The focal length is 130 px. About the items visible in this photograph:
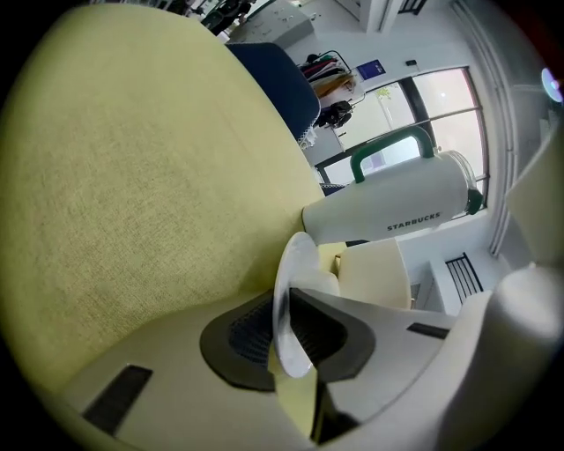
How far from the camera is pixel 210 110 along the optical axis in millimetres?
110

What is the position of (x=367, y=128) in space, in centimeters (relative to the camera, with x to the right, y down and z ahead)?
(168.5, -194.5, 206.7)

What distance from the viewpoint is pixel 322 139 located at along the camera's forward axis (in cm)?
213.2

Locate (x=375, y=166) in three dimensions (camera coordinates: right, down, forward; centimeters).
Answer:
(201.4, -129.3, 245.1)

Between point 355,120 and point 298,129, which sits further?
point 355,120

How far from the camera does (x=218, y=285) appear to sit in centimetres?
8.7

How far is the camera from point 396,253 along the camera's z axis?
0.185m

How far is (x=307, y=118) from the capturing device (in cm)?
29.4

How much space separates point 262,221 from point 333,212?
0.322 ft

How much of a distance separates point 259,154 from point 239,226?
10.5 centimetres

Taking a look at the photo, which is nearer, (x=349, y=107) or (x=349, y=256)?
(x=349, y=256)

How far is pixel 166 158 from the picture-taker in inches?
2.88

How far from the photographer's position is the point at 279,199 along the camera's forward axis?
171mm

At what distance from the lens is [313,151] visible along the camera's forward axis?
90.90 inches

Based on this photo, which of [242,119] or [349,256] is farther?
[349,256]

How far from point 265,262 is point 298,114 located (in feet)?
1.208

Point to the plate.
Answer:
(295, 263)

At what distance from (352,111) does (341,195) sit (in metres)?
2.513
